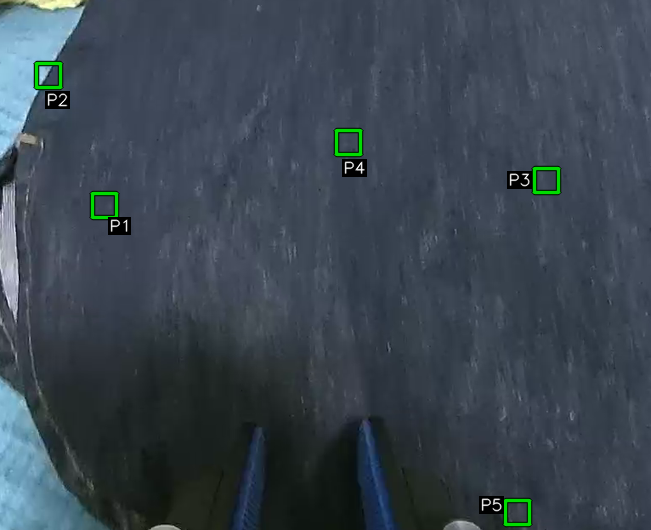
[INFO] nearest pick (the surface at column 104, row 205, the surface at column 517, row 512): The surface at column 517, row 512
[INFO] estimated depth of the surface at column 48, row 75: 167 millimeters
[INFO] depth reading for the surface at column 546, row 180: 124 millimeters
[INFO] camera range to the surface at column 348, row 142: 133 millimeters
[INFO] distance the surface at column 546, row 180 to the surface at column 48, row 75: 171 millimeters
